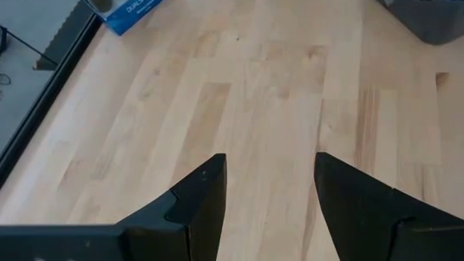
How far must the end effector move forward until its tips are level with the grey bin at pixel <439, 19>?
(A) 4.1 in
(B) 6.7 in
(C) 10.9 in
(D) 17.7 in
(C) 10.9 in
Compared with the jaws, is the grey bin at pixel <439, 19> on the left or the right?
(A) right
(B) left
(A) right
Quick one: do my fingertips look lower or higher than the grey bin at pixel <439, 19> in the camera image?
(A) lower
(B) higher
(A) lower
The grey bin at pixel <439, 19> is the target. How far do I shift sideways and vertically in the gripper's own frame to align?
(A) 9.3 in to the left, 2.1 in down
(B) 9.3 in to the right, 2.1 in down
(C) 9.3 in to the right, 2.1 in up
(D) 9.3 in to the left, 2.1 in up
(C) 9.3 in to the right, 2.1 in up
